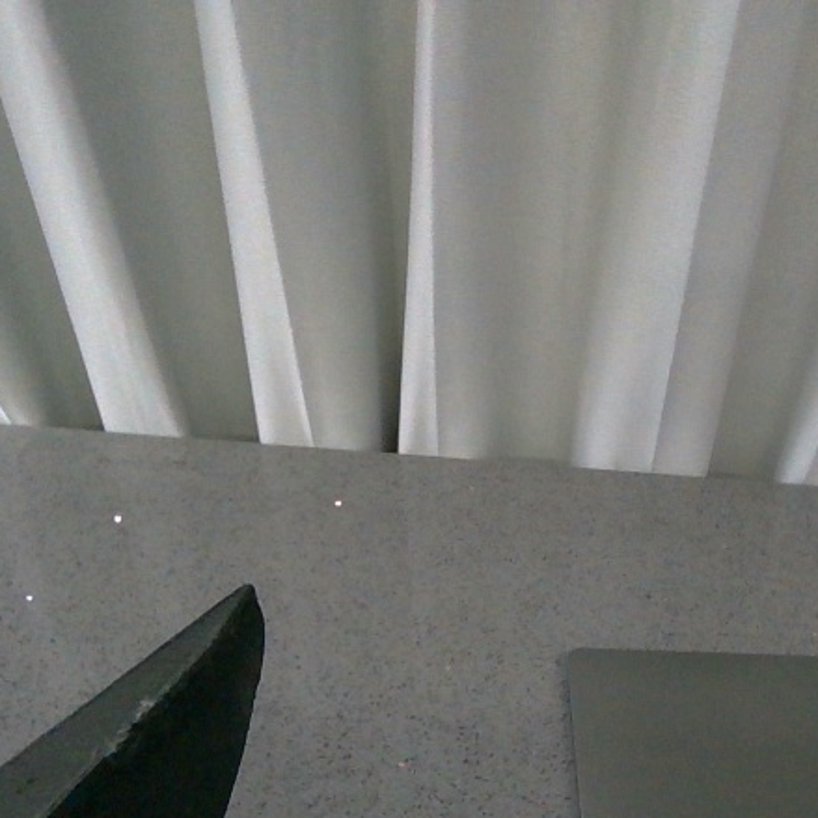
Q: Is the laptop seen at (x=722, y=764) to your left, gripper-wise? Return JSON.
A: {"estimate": false}
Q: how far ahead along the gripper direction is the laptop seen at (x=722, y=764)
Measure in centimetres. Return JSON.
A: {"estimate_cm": 18.9}
